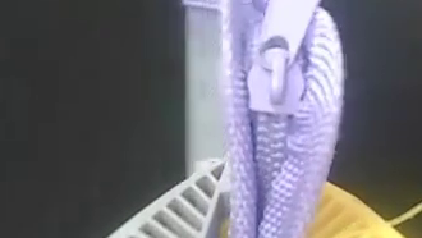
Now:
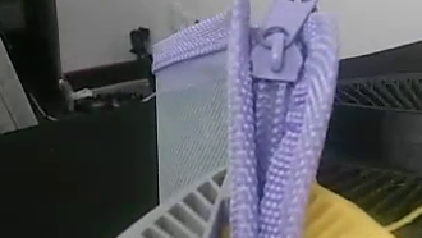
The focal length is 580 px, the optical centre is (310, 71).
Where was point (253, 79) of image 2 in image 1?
moved
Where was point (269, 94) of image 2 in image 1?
moved
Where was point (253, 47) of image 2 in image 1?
moved
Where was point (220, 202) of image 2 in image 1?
on the gripper
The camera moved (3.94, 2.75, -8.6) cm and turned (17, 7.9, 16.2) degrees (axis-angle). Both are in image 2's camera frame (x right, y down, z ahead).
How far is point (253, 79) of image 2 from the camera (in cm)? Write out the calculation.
Match in image 1: it moved, so can't triangulate
Estimated depth ≈ 11.8 cm
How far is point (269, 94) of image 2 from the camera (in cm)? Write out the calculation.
Match in image 1: it moved, so can't triangulate
Estimated depth ≈ 11.5 cm
